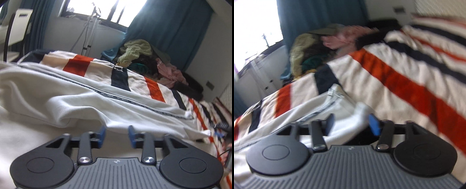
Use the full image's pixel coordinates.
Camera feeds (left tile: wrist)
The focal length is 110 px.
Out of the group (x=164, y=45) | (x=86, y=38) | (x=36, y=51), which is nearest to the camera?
(x=36, y=51)

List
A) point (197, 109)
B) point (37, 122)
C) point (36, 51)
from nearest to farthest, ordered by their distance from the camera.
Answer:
point (37, 122) < point (36, 51) < point (197, 109)

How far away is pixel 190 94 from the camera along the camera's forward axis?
1251 millimetres

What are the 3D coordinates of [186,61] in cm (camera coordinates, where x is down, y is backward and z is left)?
(-69.4, -185.3, -143.1)

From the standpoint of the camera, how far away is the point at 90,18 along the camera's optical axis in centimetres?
109.4

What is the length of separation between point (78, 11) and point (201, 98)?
232.9 centimetres

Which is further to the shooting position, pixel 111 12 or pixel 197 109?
pixel 111 12

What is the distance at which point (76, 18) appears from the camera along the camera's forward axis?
123.4 cm

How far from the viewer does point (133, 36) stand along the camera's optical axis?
4.737 feet

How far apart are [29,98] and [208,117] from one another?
106.2 centimetres

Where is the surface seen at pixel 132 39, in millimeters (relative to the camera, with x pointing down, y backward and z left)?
(-801, -1462, -227)

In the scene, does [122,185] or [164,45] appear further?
[164,45]

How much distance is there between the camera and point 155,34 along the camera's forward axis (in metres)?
1.502

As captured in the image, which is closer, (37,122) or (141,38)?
(37,122)

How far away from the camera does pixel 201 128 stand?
1.572 feet

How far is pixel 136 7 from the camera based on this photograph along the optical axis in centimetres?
136.6

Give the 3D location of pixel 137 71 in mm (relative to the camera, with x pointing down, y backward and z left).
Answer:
(-274, -1288, -250)

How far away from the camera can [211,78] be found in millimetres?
1361

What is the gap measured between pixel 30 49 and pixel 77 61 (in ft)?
4.547

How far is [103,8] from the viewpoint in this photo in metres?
1.354

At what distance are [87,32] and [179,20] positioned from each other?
5.028ft

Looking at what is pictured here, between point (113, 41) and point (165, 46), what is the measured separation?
891 millimetres

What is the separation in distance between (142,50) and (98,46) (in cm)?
64.5
